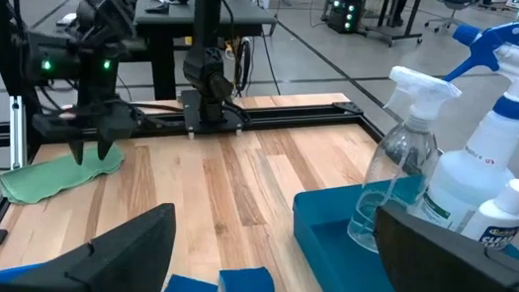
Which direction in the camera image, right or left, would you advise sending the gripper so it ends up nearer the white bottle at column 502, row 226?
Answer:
right
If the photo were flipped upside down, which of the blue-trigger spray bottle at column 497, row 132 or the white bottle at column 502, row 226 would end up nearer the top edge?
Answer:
the white bottle
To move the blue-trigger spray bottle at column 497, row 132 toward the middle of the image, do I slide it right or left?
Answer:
left
